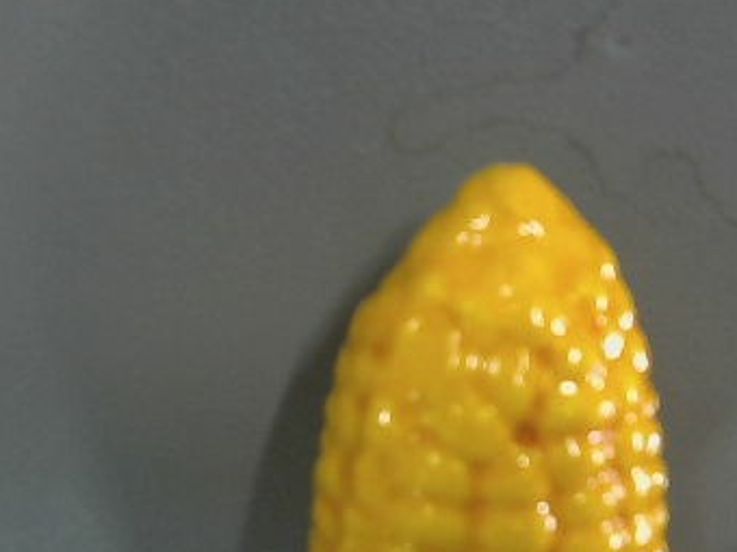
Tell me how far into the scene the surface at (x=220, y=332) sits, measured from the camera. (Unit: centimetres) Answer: About 12.8 centimetres
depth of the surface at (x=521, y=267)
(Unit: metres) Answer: About 0.113 metres
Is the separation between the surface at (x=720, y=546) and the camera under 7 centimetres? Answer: No
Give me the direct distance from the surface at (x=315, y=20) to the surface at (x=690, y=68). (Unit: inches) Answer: About 1.7 inches
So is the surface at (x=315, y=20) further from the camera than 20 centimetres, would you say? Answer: No
